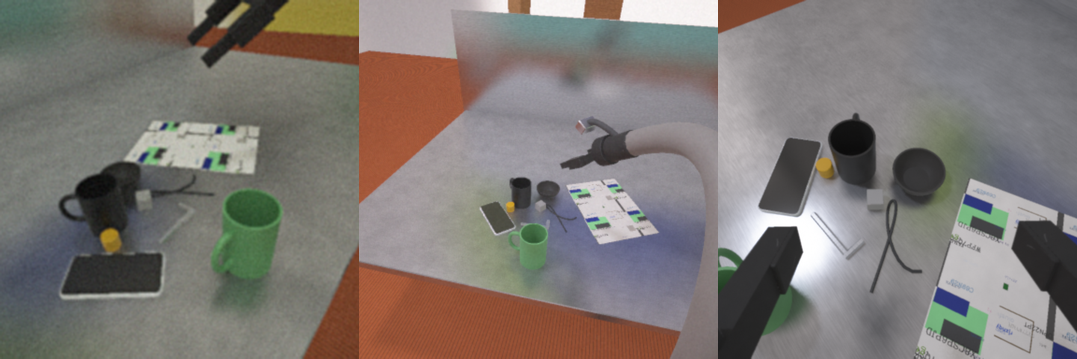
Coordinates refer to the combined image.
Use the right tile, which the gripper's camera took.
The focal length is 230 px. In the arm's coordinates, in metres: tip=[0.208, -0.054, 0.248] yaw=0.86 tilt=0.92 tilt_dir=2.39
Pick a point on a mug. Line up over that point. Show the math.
Mug: pixel (853, 144)
Where the gripper would land if lowered vertically: (885, 276)
Error right in the picture ≈ -0.051 m
Error up in the picture ≈ 0.209 m
Picture right, in the arm's axes = (cos(yaw), sin(yaw)) = (cos(0.86), sin(0.86)) = (0.652, 0.758)
Picture up, in the arm's axes = (-sin(yaw), cos(yaw)) = (-0.758, 0.652)
Move = error right × picture right + error up × picture up = -0.051 × (0.652, 0.758) + 0.209 × (-0.758, 0.652) = (-0.192, 0.098) m
Goal = tip + move = (0.208, -0.054) + (-0.192, 0.098) = (0.016, 0.044) m
Length of the move = √((-0.192)² + 0.098²) = 0.216 m
Lined up before moving (within 0.02 m)? 0.216 ≥ 0.02, so no
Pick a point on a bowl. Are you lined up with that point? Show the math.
Bowl: pixel (919, 171)
Where the gripper would land if lowered vertically: (885, 276)
Error right in the picture ≈ 0.061 m
Error up in the picture ≈ 0.166 m
Picture right, in the arm's axes = (cos(yaw), sin(yaw)) = (cos(0.86), sin(0.86)) = (0.652, 0.758)
Picture up, in the arm's axes = (-sin(yaw), cos(yaw)) = (-0.758, 0.652)
Move = error right × picture right + error up × picture up = 0.061 × (0.652, 0.758) + 0.166 × (-0.758, 0.652) = (-0.086, 0.154) m
Goal = tip + move = (0.208, -0.054) + (-0.086, 0.154) = (0.122, 0.100) m
Length of the move = √((-0.086)² + 0.154²) = 0.176 m
Lined up (within 0.02 m)? 0.176 ≥ 0.02, so no
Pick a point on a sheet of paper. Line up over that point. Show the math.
Sheet of paper: pixel (998, 286)
Where the gripper would land if lowered vertically: (885, 276)
Error right in the picture ≈ 0.156 m
Error up in the picture ≈ -0.016 m
Picture right, in the arm's axes = (cos(yaw), sin(yaw)) = (cos(0.86), sin(0.86)) = (0.652, 0.758)
Picture up, in the arm's axes = (-sin(yaw), cos(yaw)) = (-0.758, 0.652)
Move = error right × picture right + error up × picture up = 0.156 × (0.652, 0.758) + (-0.016) × (-0.758, 0.652) = (0.114, 0.108) m
Goal = tip + move = (0.208, -0.054) + (0.114, 0.108) = (0.322, 0.054) m
Length of the move = √(0.114² + 0.108²) = 0.157 m
Lined up before moving (within 0.02 m)? 0.157 ≥ 0.02, so no
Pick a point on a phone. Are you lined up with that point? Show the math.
Phone: pixel (791, 177)
Where the gripper would land if lowered vertically: (885, 276)
Error right in the picture ≈ -0.156 m
Error up in the picture ≈ 0.155 m
Picture right, in the arm's axes = (cos(yaw), sin(yaw)) = (cos(0.86), sin(0.86)) = (0.652, 0.758)
Picture up, in the arm's axes = (-sin(yaw), cos(yaw)) = (-0.758, 0.652)
Move = error right × picture right + error up × picture up = -0.156 × (0.652, 0.758) + 0.155 × (-0.758, 0.652) = (-0.219, -0.017) m
Goal = tip + move = (0.208, -0.054) + (-0.219, -0.017) = (-0.011, -0.071) m
Length of the move = √((-0.219)² + (-0.017)²) = 0.220 m
Lined up (within 0.02 m)? 0.220 ≥ 0.02, so no
